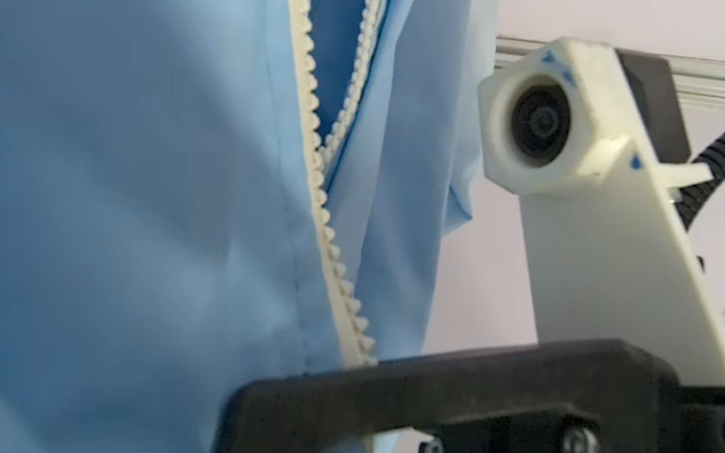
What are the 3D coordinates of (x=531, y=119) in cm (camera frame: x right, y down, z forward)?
(4.0, -2.4, 14.4)

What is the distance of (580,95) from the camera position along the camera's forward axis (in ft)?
0.447

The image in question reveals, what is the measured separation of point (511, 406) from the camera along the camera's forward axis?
3.86 inches

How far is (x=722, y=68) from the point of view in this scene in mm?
649

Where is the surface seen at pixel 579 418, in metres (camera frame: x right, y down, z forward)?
(0.036, 0.030, 0.105)

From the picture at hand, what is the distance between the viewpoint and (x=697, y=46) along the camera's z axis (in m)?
0.657

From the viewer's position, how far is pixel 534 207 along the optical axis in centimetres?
15.3

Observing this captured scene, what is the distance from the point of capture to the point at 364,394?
8.8 centimetres

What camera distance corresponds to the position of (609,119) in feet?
0.453

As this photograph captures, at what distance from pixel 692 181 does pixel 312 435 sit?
4.83 inches

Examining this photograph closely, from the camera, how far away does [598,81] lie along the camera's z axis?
0.139 metres

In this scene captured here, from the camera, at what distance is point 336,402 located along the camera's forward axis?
0.086 m

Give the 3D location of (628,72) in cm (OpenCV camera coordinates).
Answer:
(6.5, -3.6, 14.9)
